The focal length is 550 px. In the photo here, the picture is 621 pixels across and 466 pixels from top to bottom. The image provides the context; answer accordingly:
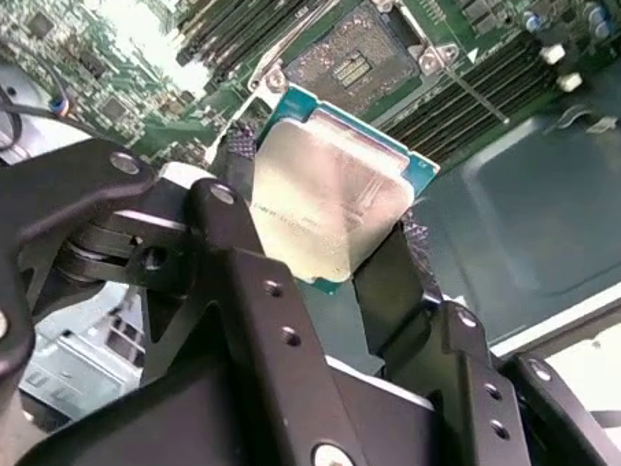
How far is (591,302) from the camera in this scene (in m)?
0.212

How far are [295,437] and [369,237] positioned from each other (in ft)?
0.310

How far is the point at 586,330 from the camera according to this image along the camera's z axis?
0.219 metres

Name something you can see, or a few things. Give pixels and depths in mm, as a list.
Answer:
- cpu [332,198]: 145 mm
- thin metal lever [490,107]: 322 mm

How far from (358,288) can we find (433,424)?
0.069 metres

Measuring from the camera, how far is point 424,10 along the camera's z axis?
292 millimetres

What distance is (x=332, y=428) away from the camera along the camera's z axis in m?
0.067

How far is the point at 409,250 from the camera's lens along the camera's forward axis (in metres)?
0.143

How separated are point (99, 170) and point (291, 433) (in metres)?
0.060

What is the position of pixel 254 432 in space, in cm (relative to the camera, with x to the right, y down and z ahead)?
(-0.7, 2.4, 6.6)

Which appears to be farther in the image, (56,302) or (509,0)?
(509,0)

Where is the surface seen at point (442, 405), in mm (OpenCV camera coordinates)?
(23, 30, 95)

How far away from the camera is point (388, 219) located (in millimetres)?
149

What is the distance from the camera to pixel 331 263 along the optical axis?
15.7 centimetres

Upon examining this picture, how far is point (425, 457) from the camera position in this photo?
0.268ft

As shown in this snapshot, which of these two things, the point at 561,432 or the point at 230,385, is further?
the point at 561,432

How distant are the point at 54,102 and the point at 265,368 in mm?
286

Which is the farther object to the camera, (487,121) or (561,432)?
(487,121)
